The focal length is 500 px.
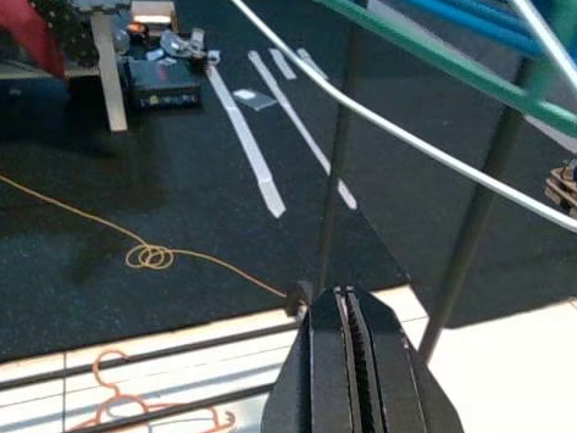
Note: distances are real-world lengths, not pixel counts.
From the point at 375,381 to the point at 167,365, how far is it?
847 mm

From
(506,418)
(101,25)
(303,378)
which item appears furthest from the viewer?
(101,25)

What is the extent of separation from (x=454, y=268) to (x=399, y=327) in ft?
1.338

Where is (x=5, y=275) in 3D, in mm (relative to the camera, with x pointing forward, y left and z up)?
(968, 554, -115)

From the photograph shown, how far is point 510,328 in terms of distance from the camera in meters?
0.988

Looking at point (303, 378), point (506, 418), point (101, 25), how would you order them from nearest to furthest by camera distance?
point (303, 378), point (506, 418), point (101, 25)

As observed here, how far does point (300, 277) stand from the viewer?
1.041 metres

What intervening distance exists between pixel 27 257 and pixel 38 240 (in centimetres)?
5.2

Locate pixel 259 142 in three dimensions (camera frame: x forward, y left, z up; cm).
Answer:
(144.5, 8.4, 21.4)

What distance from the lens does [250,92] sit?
1688 millimetres

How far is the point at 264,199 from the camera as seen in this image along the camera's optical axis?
1.237 metres

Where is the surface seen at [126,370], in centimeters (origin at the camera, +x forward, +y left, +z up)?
(84.0, 27.9, -26.4)

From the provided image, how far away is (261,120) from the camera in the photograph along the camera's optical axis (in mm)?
1548

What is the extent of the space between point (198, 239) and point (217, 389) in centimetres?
37.2

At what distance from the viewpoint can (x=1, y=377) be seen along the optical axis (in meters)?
0.818

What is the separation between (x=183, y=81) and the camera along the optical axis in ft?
5.036

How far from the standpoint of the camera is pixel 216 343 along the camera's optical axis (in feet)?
2.531

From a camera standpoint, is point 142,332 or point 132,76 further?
point 132,76

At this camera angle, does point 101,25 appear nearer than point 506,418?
No

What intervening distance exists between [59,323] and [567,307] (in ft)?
3.394

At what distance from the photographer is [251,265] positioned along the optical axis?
1055 millimetres

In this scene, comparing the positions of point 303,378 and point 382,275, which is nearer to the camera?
point 303,378

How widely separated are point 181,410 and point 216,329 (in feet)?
0.864
